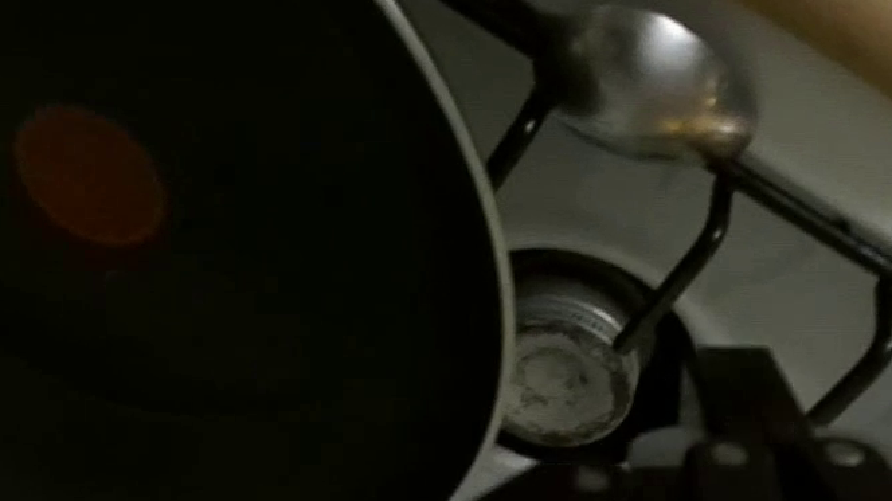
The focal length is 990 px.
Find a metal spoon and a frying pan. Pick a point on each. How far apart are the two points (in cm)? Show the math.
Metal spoon: pixel (652, 100), depth ≈ 25.7 cm
Frying pan: pixel (90, 251), depth ≈ 31.4 cm
Difference in the image plane ≈ 17.6 cm
Depth difference = 31.4 - 25.7 = 5.7 cm
Straight-line distance = sqrt(difference in the image plane^2 + depth difference^2) = sqrt(17.6^2 + 5.7^2) = 18.5 cm
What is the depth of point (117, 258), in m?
0.314
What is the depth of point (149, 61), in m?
0.267
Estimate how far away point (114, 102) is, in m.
0.279
